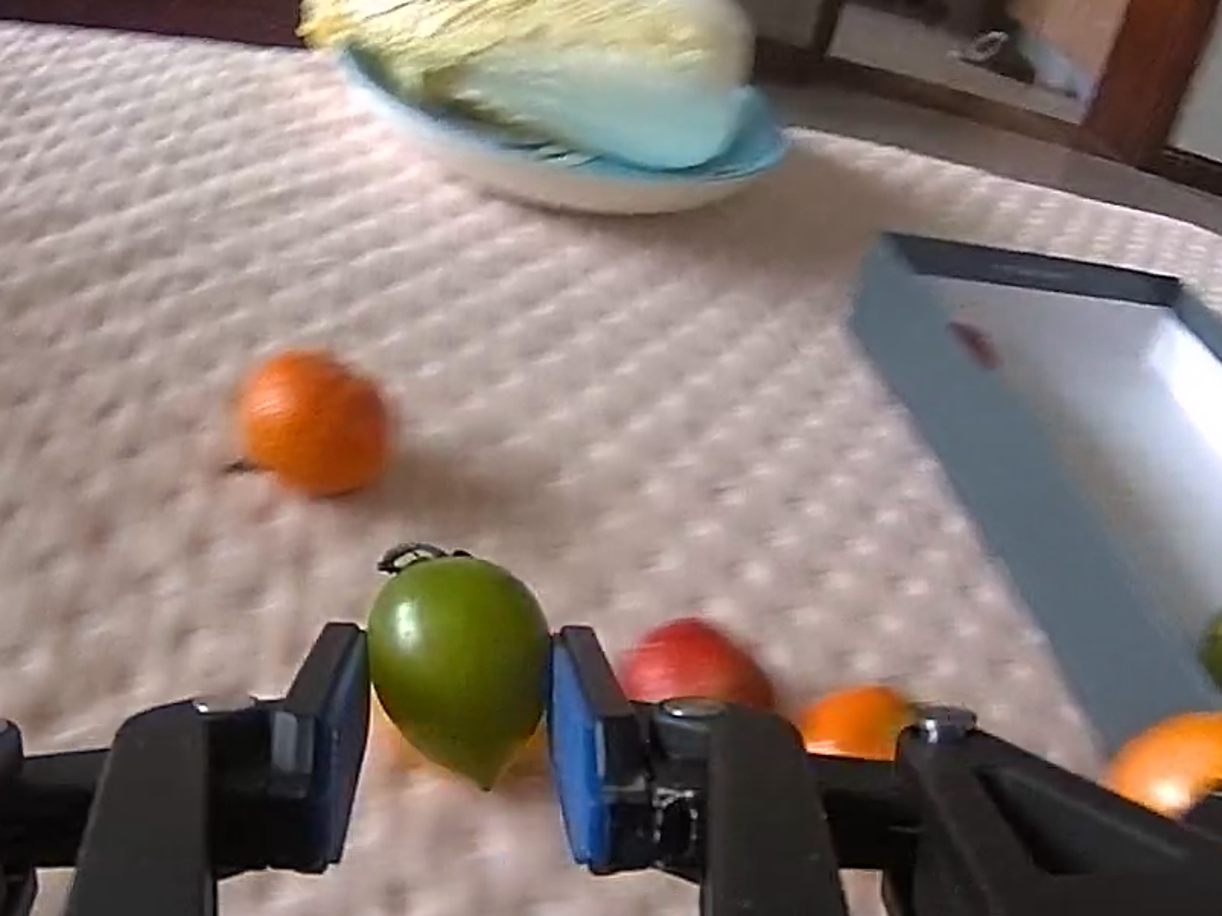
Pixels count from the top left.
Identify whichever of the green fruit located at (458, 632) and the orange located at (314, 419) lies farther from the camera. orange
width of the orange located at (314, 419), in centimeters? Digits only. 4.2
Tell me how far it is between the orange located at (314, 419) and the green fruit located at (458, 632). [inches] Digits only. 5.6
